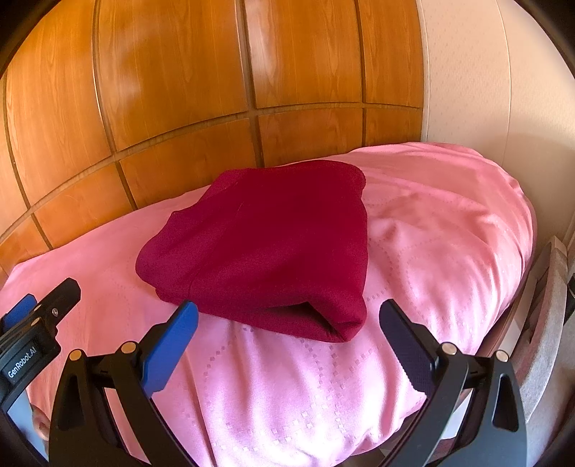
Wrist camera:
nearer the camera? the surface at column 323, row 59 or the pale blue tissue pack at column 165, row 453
can't see any pale blue tissue pack
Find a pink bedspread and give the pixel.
column 449, row 251
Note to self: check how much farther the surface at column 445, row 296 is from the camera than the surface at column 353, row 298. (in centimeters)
3.1 centimetres
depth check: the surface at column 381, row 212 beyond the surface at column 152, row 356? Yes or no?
yes
